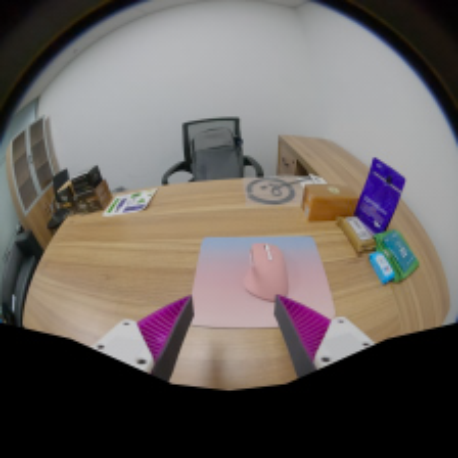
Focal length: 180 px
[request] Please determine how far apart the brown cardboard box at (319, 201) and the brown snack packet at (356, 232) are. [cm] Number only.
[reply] 12.2
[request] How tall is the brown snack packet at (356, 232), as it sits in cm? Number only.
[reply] 3.5
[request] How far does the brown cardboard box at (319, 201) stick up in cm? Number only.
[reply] 7.7
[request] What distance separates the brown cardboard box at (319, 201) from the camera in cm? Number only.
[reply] 39.9
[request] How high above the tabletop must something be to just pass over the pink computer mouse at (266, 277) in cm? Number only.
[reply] 4.9
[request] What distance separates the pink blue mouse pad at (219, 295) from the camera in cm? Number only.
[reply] 30.3
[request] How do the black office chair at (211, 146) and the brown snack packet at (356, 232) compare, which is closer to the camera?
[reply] brown snack packet
